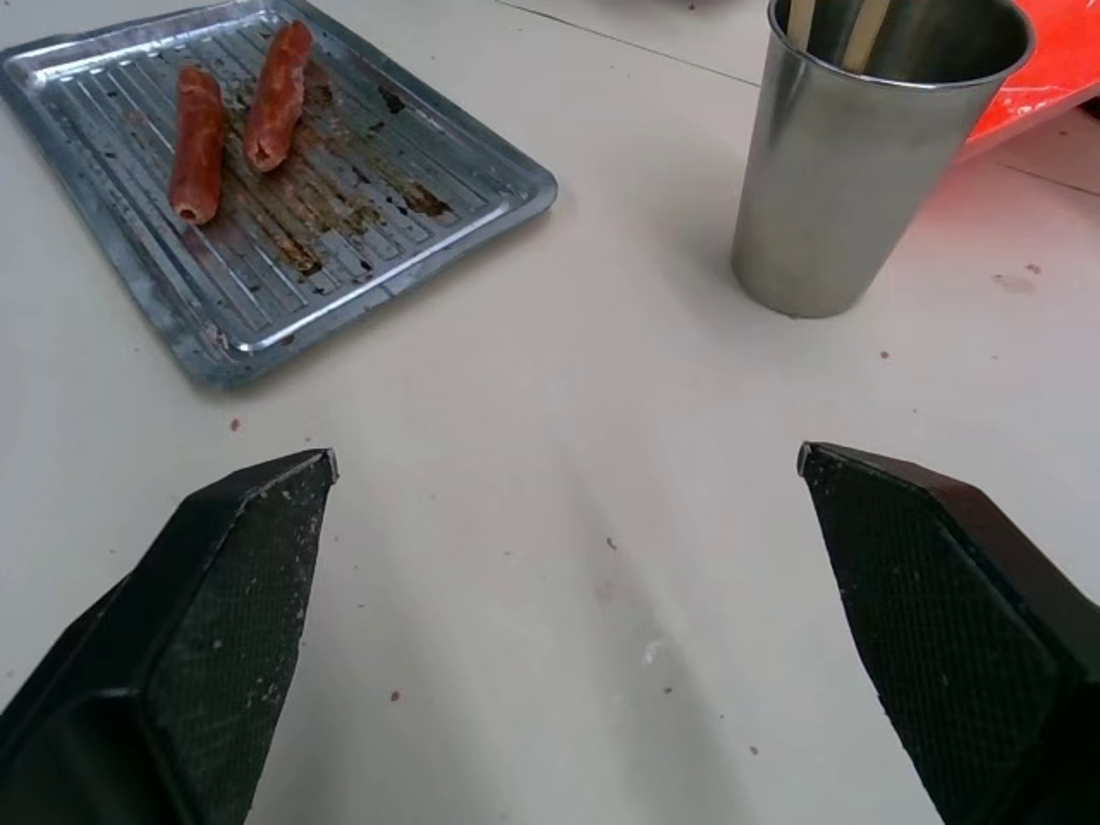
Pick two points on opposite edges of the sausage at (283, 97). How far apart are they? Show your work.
Physical size ≈ 1.9 cm
Edge pixels: (256, 89), (302, 103)
Size in pixels = √((302 - 256)² + (103 - 89)²) = 48 px
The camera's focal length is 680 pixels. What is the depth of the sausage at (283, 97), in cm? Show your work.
Distance = focal length × physical size / size in pixels = 680 × 1.9 / 48 = 26.9 cm
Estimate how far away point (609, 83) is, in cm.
32.3
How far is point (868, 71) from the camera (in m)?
0.213
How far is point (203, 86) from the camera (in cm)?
29.0
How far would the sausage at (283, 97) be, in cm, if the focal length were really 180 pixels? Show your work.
Distance = focal length × physical size / size in pixels = 180 × 1.9 / 48 = 7.1 cm
